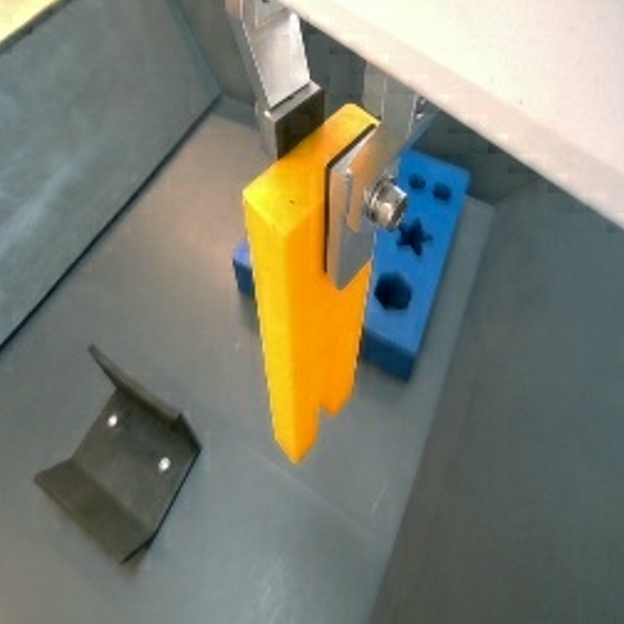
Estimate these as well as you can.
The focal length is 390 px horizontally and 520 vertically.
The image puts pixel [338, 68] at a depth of 571 mm.
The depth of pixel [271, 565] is 365 mm.
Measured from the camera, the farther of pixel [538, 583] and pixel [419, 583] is pixel [419, 583].
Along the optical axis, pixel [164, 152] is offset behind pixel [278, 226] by 487 mm.
